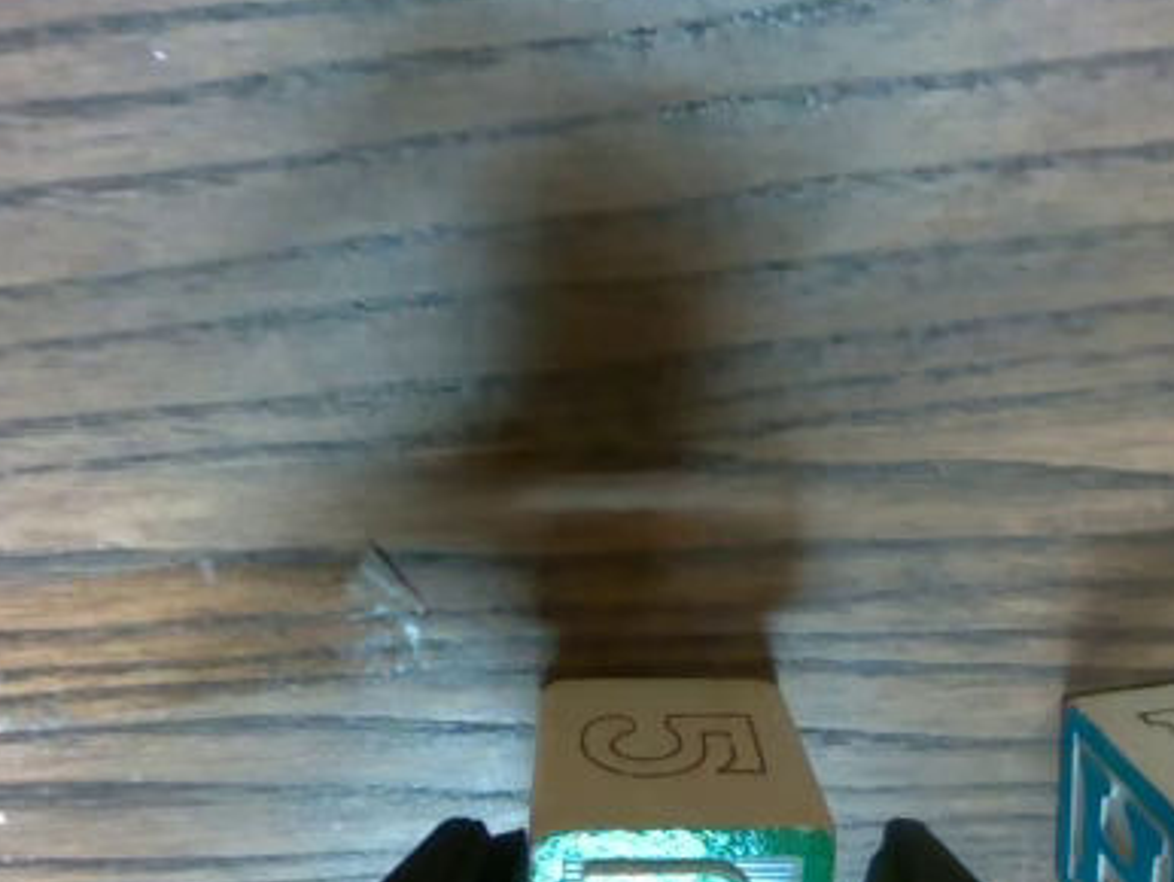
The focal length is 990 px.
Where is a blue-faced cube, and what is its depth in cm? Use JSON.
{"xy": [679, 825], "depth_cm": 9.0}
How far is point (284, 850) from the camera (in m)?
0.13
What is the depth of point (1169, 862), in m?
0.10
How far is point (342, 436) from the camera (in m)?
0.11
